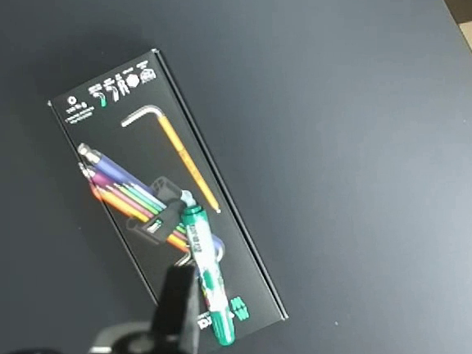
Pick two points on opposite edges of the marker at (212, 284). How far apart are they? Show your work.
True span: about 13.1 cm
Opposite edges: (186, 191), (230, 344)
Apparent span = sqrt((230 - 186)^2 + (344 - 191)^2) = 159 px
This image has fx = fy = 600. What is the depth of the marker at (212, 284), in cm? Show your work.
Distance from the camera = focal length * true span / apparent span = 600 * 13.1 / 159 = 49.4 cm
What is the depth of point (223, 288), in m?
0.493
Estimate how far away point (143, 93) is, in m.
0.461
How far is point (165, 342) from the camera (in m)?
0.117
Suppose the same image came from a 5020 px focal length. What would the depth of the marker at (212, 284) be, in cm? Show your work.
Distance from the camera = focal length * true span / apparent span = 5020 * 13.1 / 159 = 413.6 cm
